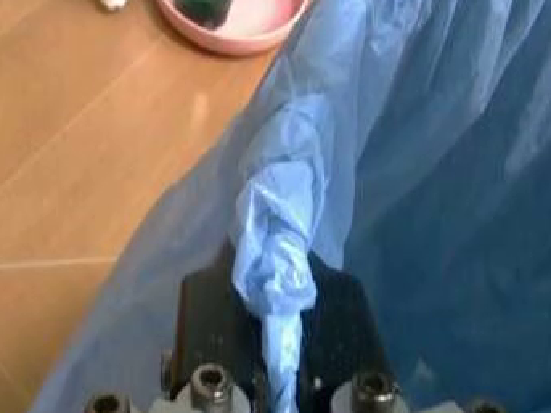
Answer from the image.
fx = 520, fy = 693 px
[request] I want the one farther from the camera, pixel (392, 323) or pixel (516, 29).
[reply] pixel (392, 323)
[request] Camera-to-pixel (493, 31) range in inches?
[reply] 6.9
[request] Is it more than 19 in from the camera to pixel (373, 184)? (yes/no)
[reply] no
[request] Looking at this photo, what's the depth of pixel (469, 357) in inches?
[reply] 10.3
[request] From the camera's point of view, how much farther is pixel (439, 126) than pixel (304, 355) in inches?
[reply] 3.8
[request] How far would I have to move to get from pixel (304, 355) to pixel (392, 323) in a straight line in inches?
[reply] 6.8
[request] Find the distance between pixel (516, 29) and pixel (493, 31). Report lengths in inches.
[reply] 0.4
